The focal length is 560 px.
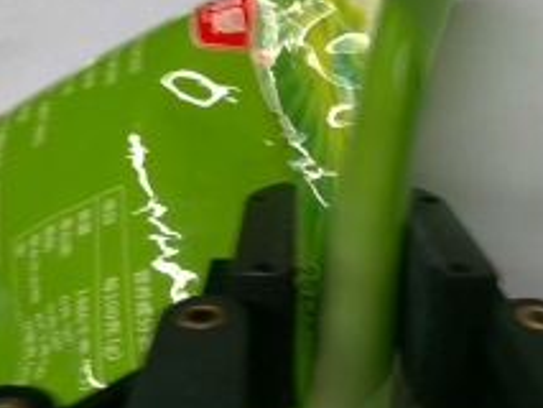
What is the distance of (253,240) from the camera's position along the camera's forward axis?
0.274 feet

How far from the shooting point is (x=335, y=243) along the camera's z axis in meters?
0.089

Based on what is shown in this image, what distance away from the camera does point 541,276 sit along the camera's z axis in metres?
0.120

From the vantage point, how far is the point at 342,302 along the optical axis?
0.280 feet

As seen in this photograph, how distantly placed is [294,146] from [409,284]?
38mm

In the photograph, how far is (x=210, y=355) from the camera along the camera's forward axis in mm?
64

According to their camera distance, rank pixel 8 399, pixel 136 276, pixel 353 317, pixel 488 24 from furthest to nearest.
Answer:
pixel 488 24 → pixel 136 276 → pixel 353 317 → pixel 8 399

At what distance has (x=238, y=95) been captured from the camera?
0.405 feet

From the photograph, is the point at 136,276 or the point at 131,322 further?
the point at 136,276

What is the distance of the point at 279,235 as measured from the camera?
0.085 meters

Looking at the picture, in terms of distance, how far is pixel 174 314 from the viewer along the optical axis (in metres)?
0.072

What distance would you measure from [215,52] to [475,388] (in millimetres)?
100

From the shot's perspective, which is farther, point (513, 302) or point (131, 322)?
point (131, 322)

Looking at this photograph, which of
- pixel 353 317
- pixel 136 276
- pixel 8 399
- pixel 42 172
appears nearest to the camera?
pixel 8 399

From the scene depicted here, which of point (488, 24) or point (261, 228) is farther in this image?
point (488, 24)

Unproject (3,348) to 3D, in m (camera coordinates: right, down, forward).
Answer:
(-0.059, 0.032, 0.124)

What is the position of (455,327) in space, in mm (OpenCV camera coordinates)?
(25, 17, 74)

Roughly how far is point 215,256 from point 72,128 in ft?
0.234

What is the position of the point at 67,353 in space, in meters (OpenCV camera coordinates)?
(-0.043, 0.031, 0.117)

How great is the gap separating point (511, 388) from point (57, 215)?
0.109 m

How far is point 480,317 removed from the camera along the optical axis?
73 mm

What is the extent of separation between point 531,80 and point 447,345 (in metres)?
0.102
